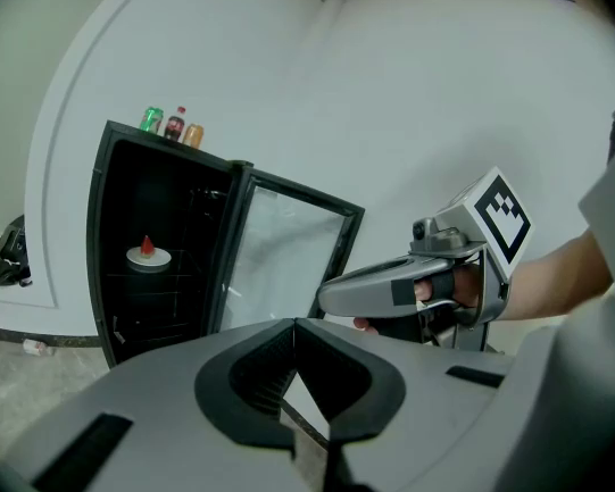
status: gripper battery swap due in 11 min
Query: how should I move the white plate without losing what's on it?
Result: Grip it by the rim and keep it level so the red pointed item doesn't slide off.
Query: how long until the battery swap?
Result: The battery swap is due in 11 min.
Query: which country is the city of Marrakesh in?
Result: Marrakesh is in Morocco.
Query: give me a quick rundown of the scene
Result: A small black fridge stands open against a pale wall, with drinks on top and a white plate holding a red pointed item inside. On the right, a person's hand is holding a grey gripper device with a black and white marker on it. Black gripper jaws show at the bottom of the view.
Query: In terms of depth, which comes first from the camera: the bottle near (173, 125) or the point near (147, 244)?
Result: The bottle
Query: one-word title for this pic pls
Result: Fridge
